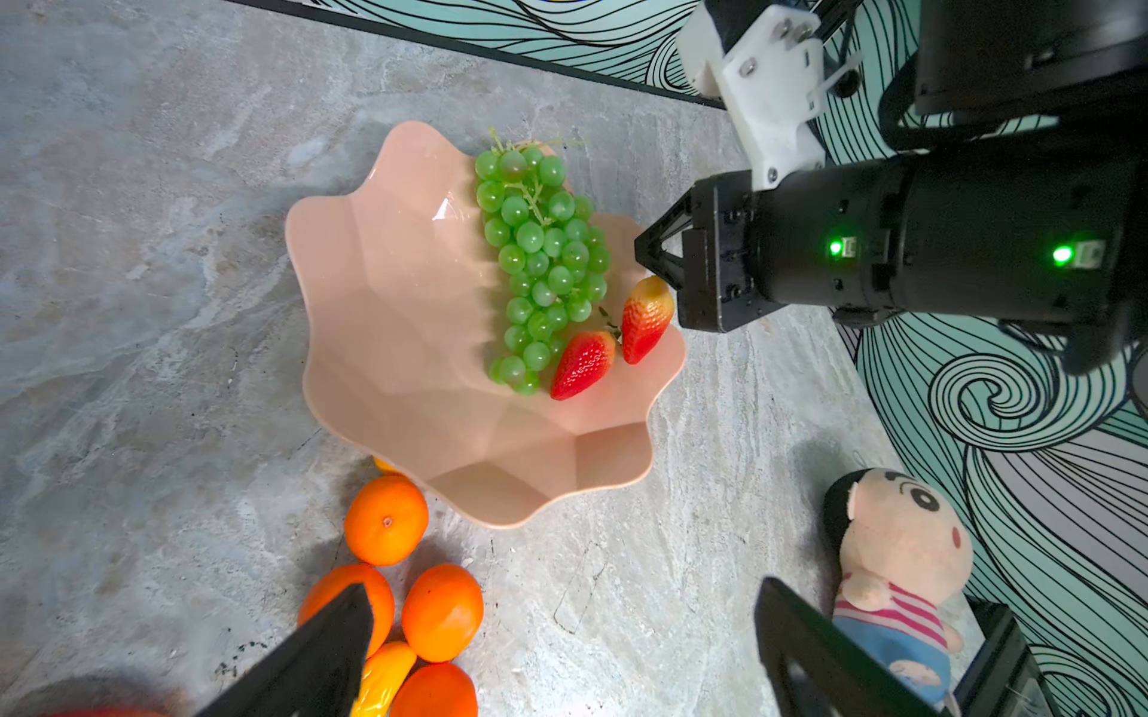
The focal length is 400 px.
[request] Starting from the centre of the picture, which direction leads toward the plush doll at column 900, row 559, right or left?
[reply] right
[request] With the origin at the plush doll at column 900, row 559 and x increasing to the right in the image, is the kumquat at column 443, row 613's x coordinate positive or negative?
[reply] negative
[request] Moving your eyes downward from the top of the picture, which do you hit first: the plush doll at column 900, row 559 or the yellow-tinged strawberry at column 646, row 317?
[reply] the yellow-tinged strawberry
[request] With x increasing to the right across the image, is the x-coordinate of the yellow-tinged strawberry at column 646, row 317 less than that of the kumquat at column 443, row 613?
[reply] no
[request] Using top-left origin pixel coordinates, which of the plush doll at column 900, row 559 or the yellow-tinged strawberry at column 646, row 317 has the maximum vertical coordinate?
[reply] the plush doll
